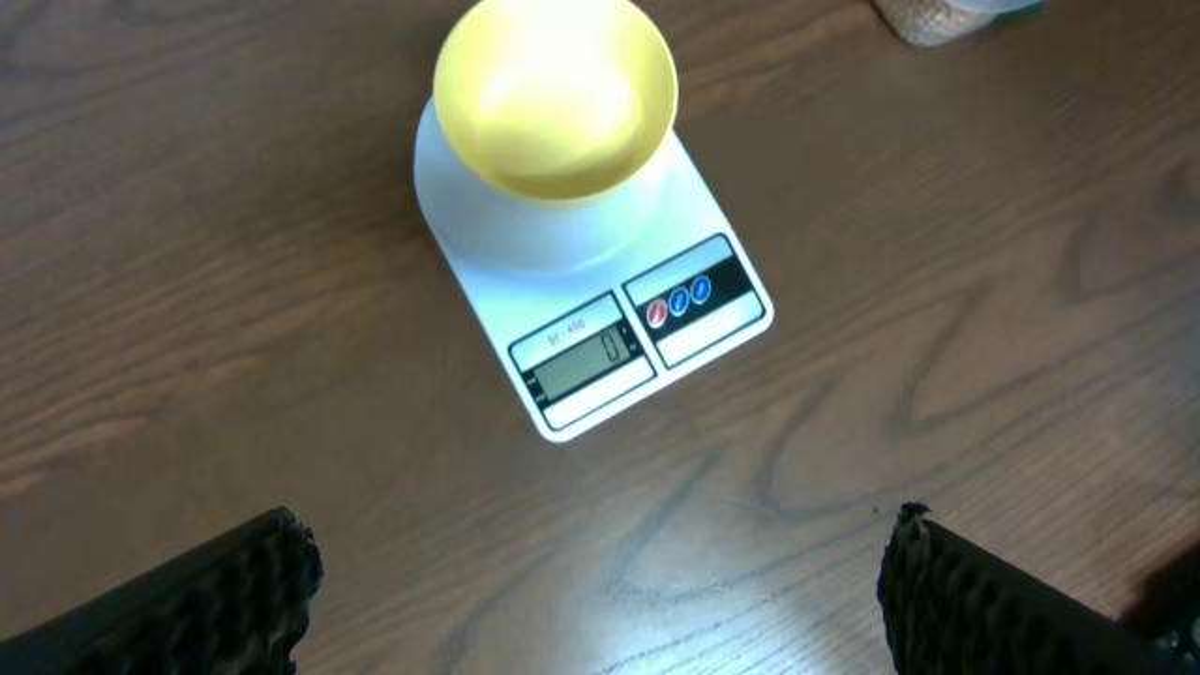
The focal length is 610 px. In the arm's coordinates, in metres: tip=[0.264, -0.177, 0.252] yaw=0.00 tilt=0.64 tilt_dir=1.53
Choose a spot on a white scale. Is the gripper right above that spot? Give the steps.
White scale: pixel (614, 289)
Going straight down, the gripper lands at: (589, 480)
Error right in the picture ≈ 0.012 m
Error up in the picture ≈ 0.107 m
Picture right, in the arm's axes = (cos(yaw), sin(yaw)) = (cos(0.00), sin(0.00)) = (1.000, 0.000)
Picture up, in the arm's axes = (-sin(yaw), cos(yaw)) = (0.000, 1.000)
Move = error right * picture right + error up * picture up = 0.012 * (1.000, 0.000) + 0.107 * (0.000, 1.000) = (0.012, 0.107) m
Target = tip + move = (0.264, -0.177) + (0.012, 0.107) = (0.276, -0.070) m
Length of the move = sqrt(0.012^2 + 0.107^2) = 0.108 m
Lined up (within 0.02 m)? 0.108 >= 0.02, so no
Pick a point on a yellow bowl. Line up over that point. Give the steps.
Yellow bowl: pixel (555, 81)
Going straight down, the gripper lands at: (589, 480)
Error right in the picture ≈ -0.022 m
Error up in the picture ≈ 0.218 m
Picture right, in the arm's axes = (cos(yaw), sin(yaw)) = (cos(0.00), sin(0.00)) = (1.000, 0.000)
Picture up, in the arm's axes = (-sin(yaw), cos(yaw)) = (0.000, 1.000)
Move = error right * picture right + error up * picture up = -0.022 * (1.000, 0.000) + 0.218 * (0.000, 1.000) = (-0.022, 0.218) m
Target = tip + move = (0.264, -0.177) + (-0.022, 0.218) = (0.242, 0.041) m
Length of the move = sqrt((-0.022)^2 + 0.218^2) = 0.219 m
Lined up before the move (within 0.02 m)? 0.219 >= 0.02, so no
